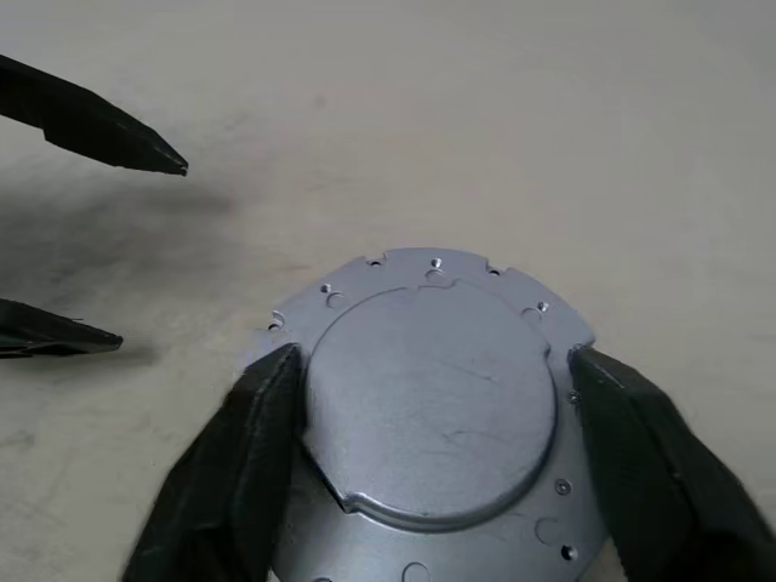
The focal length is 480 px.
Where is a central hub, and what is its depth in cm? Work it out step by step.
Pixel: (432, 393)
Edge pixels: (308, 404), (554, 404)
Size in the image = 554 − 308 = 246 px
Physical size ≈ 5.0 cm
Depth = focal length × physical size ÷ size in the image = 480 × 5.0 ÷ 246 = 9.8 cm
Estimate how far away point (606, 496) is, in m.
0.08
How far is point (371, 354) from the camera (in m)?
0.10
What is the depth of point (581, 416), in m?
0.10
